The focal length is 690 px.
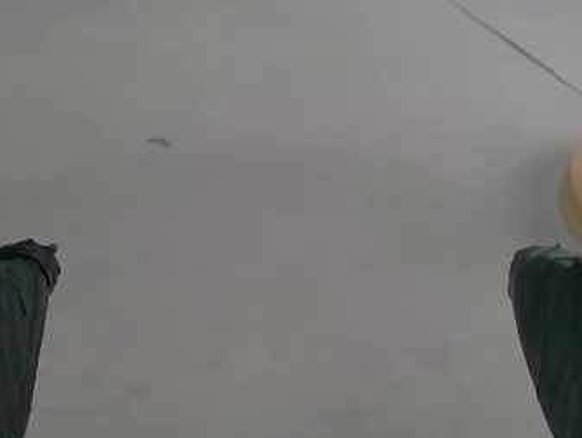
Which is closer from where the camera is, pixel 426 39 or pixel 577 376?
pixel 577 376

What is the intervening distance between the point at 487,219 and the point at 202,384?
0.131 m

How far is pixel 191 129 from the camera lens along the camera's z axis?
11.43 inches

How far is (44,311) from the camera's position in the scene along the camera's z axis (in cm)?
9.7

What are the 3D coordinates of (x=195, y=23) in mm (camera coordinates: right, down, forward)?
(-53, -108, 374)

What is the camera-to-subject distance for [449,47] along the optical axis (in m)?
0.382

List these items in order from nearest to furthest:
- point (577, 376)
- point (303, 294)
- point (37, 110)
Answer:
point (577, 376) → point (303, 294) → point (37, 110)

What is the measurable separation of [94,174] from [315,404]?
126 mm

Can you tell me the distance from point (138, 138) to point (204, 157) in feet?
0.098

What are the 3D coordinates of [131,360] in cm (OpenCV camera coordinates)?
(-4.6, 4.0, 19.3)

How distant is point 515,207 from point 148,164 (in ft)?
0.468

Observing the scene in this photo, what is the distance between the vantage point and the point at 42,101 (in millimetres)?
295

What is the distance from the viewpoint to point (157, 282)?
0.218 meters

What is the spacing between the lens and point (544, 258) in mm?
98

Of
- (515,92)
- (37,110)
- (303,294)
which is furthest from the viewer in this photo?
(515,92)

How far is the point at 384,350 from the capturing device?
8.23 inches

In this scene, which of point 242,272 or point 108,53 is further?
point 108,53

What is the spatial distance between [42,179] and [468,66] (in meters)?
0.227

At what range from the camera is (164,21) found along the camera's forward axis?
1.214 feet

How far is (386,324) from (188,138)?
118mm

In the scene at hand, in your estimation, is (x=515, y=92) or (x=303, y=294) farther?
(x=515, y=92)

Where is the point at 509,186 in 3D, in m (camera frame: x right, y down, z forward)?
(0.086, -0.013, 0.284)

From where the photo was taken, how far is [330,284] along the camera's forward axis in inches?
8.96
